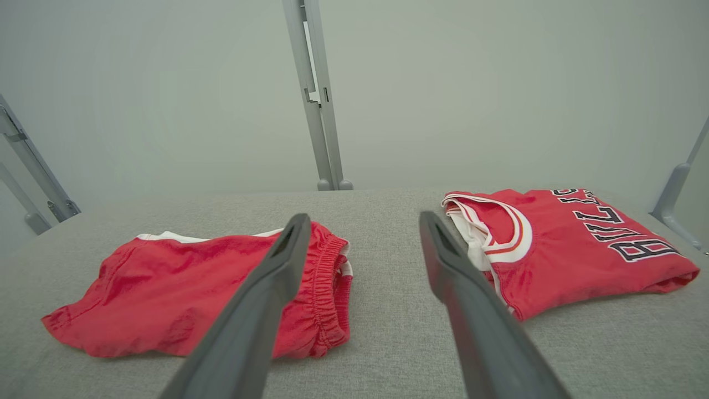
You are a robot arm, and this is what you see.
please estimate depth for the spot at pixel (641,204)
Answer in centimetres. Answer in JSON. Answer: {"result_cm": 75.5}
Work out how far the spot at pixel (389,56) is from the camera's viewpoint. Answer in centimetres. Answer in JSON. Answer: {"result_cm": 63.5}
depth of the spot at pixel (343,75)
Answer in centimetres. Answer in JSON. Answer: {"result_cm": 66.9}
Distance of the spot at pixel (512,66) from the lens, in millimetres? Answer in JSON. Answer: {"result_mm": 616}
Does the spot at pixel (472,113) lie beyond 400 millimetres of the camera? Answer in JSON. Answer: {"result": true}
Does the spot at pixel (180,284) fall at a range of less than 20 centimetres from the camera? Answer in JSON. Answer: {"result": false}
